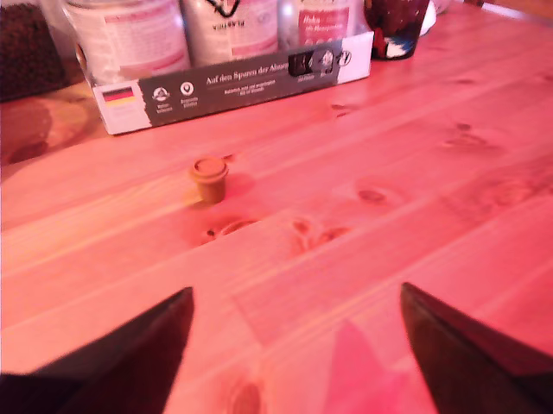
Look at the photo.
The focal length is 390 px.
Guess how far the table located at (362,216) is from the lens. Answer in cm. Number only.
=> 30.3
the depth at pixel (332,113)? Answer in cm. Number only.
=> 42.0
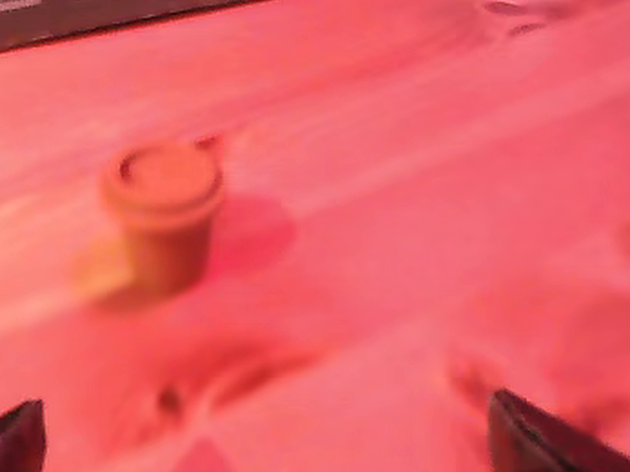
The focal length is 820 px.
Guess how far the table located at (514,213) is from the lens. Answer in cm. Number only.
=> 23.5
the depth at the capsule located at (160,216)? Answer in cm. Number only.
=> 18.2
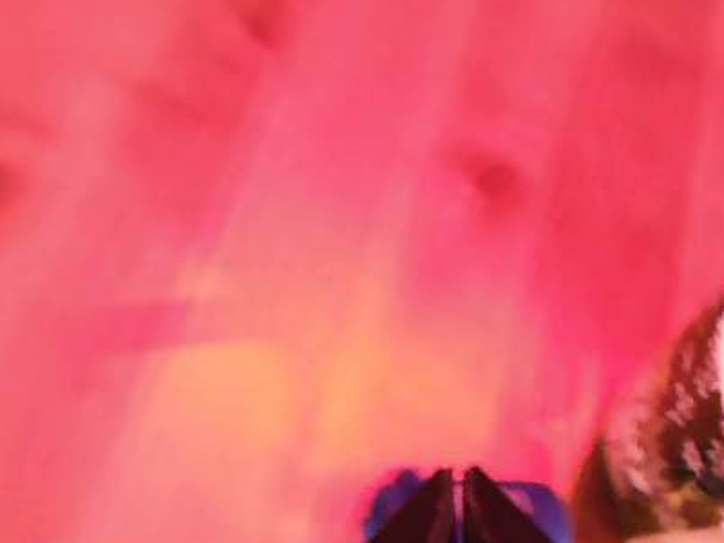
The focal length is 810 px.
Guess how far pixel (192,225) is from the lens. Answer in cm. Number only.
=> 24.2
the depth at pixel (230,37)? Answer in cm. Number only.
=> 27.2
